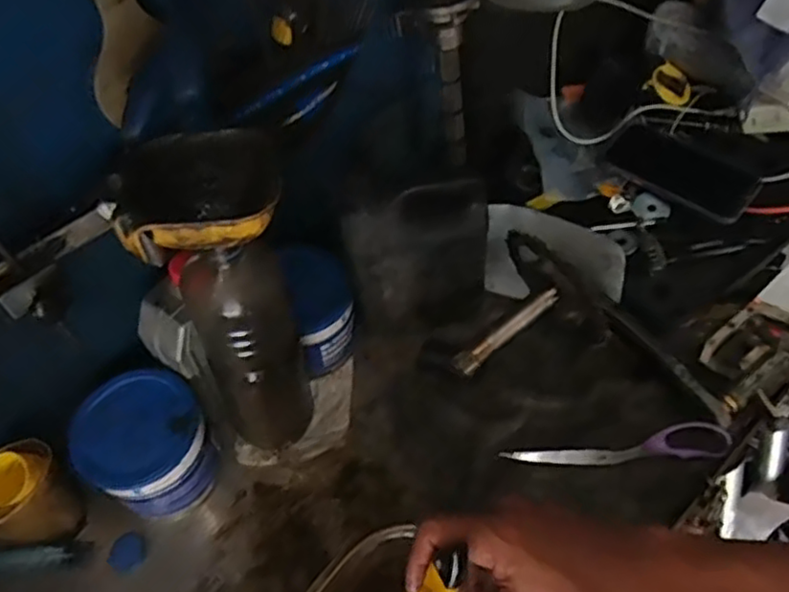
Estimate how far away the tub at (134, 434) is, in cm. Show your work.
Edge pixels: (68, 451), (218, 451)
Real size ≈ 13.1 cm
Apparent size = 218 - 68 = 150 px
Focal length ≈ 670 px
Depth = focal length · real size / apparent size = 670 · 13.1 / 150 = 58.5 cm
